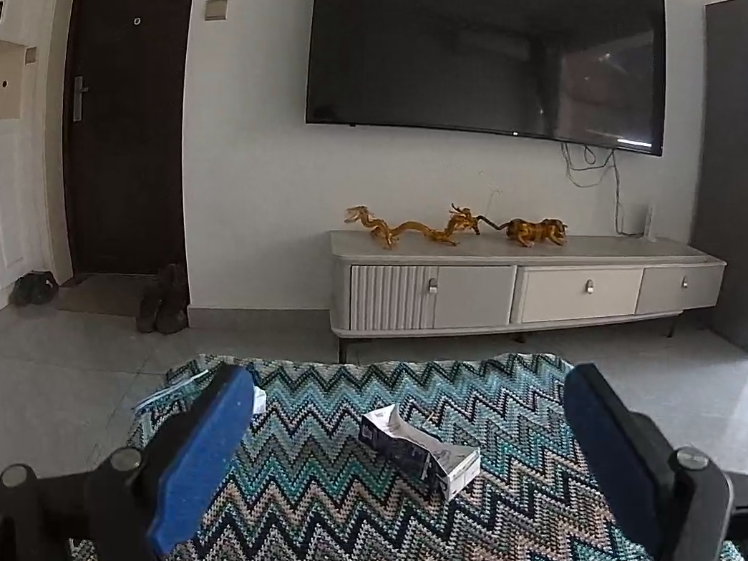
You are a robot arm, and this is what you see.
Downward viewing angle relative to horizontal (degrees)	20
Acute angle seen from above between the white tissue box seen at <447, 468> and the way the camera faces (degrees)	46
